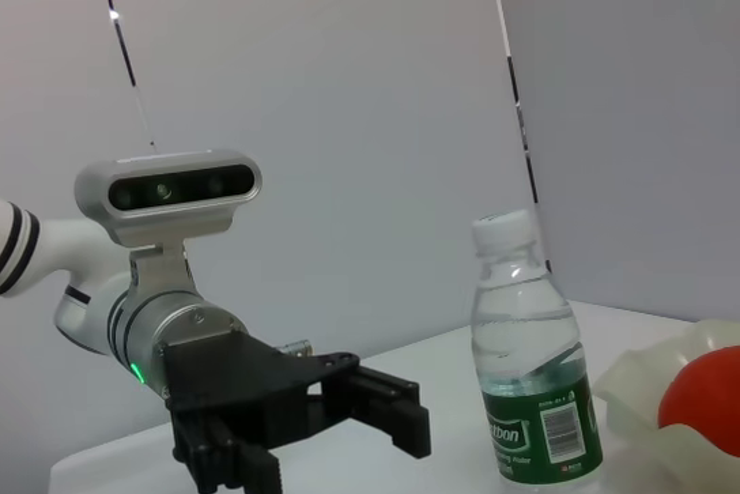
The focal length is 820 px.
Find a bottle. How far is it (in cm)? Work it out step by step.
Pixel: (536, 410)
Opposite edges: (478, 381), (584, 358)
Size in the image = sqrt((584 - 478)^2 + (381 - 358)^2) = 108 px
Physical size: about 5.9 cm
Distance = focal length * physical size / size in the image = 820 * 5.9 / 108 = 44.8 cm
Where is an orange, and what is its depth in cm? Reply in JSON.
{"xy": [702, 400], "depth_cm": 46.6}
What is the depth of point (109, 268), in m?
0.549
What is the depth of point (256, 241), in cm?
89.7
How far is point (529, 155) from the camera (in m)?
0.943
